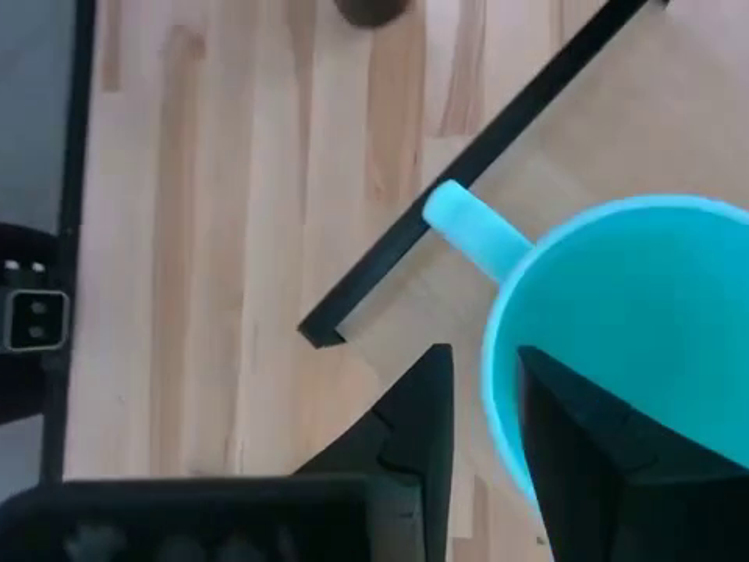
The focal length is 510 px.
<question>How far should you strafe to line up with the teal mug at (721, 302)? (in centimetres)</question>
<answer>right 6.9</answer>
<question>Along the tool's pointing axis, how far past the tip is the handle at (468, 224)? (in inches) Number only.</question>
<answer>1.5</answer>
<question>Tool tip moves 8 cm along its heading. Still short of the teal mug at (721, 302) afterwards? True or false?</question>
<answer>false</answer>
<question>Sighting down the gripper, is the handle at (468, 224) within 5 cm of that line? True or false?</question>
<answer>true</answer>
